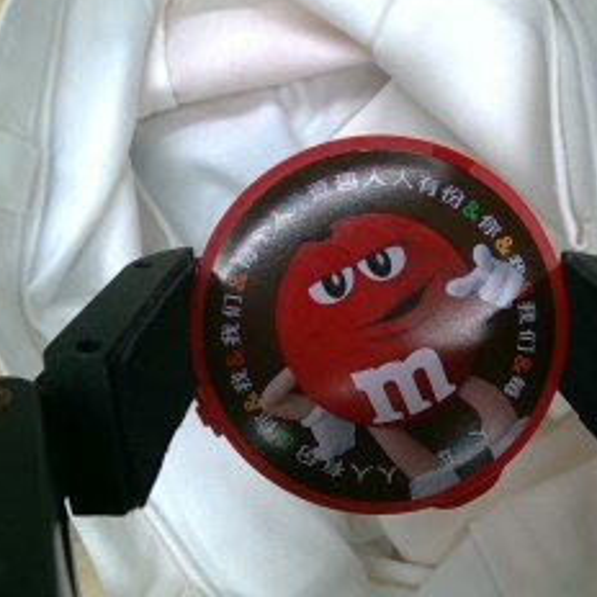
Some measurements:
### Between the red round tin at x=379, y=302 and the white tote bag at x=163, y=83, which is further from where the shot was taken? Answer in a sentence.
Between the white tote bag at x=163, y=83 and the red round tin at x=379, y=302, the greater distance from the camera belongs to the white tote bag.

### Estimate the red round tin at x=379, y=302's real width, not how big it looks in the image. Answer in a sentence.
The red round tin at x=379, y=302 has a width of 59 mm.

